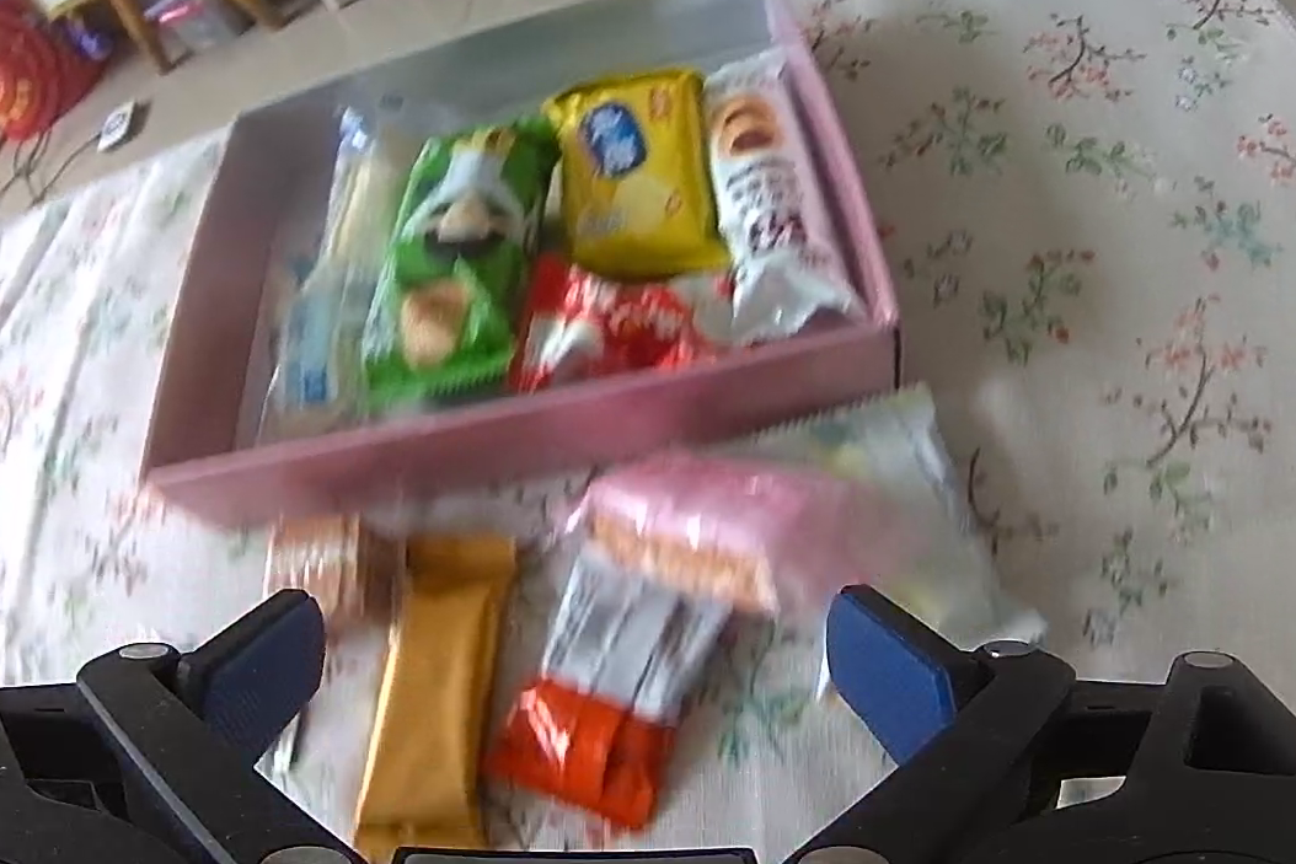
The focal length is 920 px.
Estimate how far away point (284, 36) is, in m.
1.22
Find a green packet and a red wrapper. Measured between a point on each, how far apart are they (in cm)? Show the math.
Green packet: at (469, 216), depth: about 31.1 cm
Red wrapper: at (585, 327), depth: about 28.2 cm
Difference across the image: about 5.6 cm
Depth difference = 31.1 - 28.2 = 2.9 cm
Total distance = sqrt(difference across the image^2 + depth difference^2) = sqrt(5.6^2 + 2.9^2) = 6.3 cm
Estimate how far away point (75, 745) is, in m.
0.08
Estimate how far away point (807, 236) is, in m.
0.28
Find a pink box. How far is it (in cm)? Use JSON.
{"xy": [708, 16], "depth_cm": 37.1}
